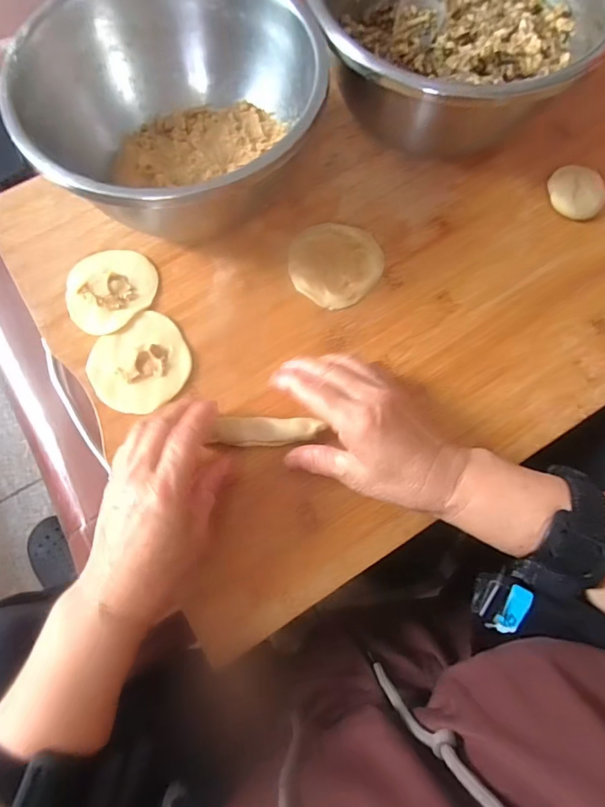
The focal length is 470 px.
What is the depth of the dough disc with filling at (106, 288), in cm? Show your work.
Endpoints: (64, 293), (157, 293)
Actual span ~ 7.8 cm
Apparent span = 157 - 64 = 93 px
Distance = focal length * actual span / apparent span = 470 * 7.8 / 93 = 39.4 cm
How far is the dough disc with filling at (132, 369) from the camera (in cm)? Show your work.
Endpoints: (95, 393), (185, 339)
Actual span ~ 8.5 cm
Apparent span = sqrt((185 - 95)**2 + (393 - 339)**2) = 105 px
Distance = focal length * actual span / apparent span = 470 * 8.5 / 105 = 38.0 cm
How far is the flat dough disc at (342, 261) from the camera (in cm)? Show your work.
Endpoints: (287, 266), (384, 266)
Actual span ~ 8.3 cm
Apparent span = 384 - 287 = 97 px
Distance = focal length * actual span / apparent span = 470 * 8.3 / 97 = 40.2 cm
